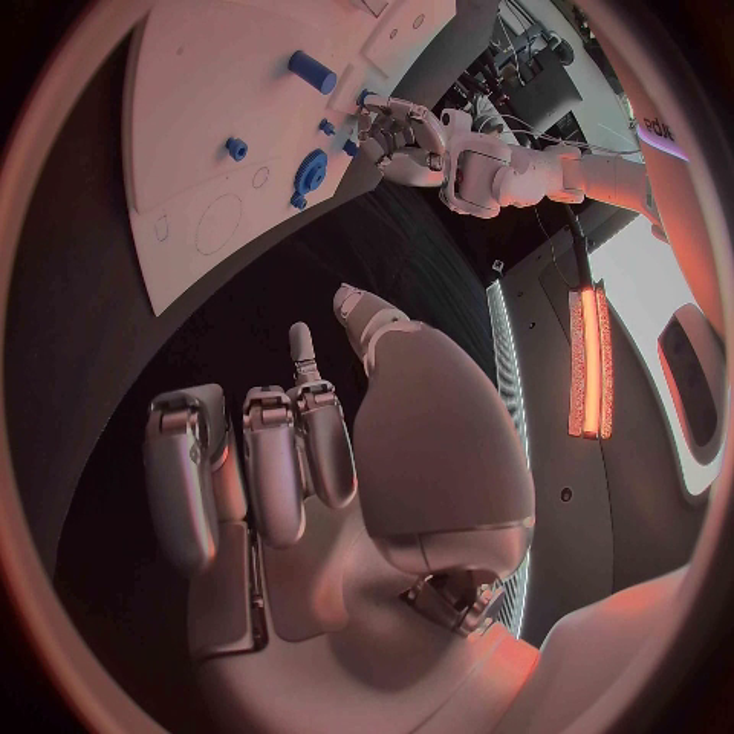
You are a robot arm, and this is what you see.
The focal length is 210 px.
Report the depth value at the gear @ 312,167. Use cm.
23.5
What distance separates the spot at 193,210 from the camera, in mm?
126
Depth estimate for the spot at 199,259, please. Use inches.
6.9
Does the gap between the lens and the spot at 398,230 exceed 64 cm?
Yes.
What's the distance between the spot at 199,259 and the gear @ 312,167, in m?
0.181
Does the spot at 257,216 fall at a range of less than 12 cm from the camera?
No.
